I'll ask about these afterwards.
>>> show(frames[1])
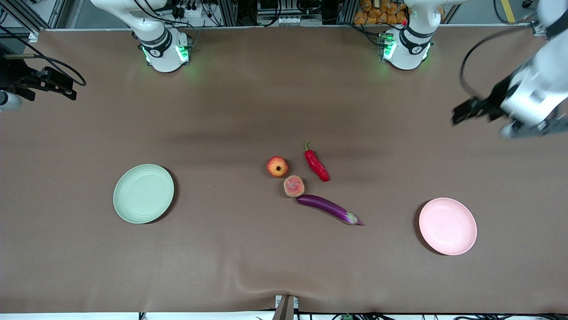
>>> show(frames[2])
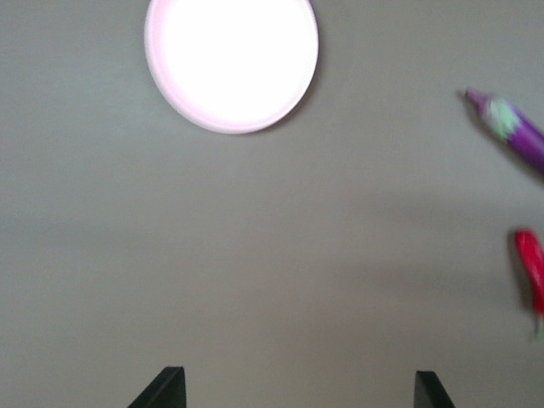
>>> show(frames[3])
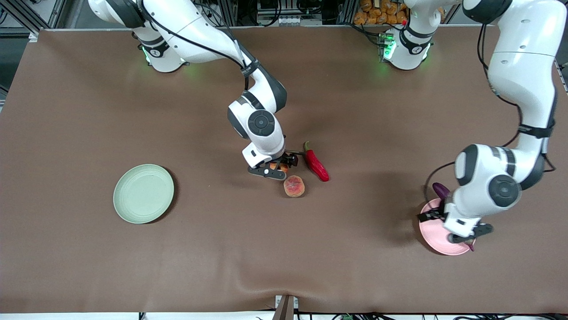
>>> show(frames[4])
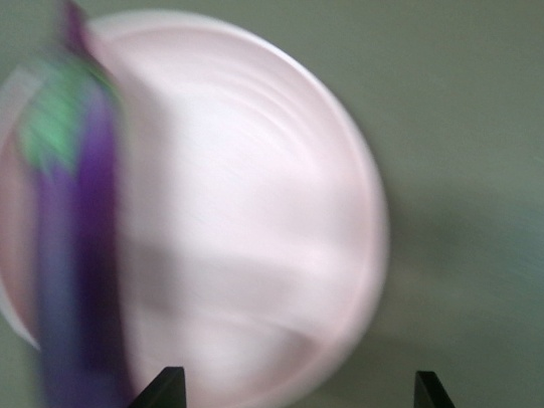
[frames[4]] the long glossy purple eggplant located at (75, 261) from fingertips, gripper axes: 92 millimeters to the left; 56 millimeters up; 1 millimeter back.
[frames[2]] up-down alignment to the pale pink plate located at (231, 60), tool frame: 259 millimeters up.
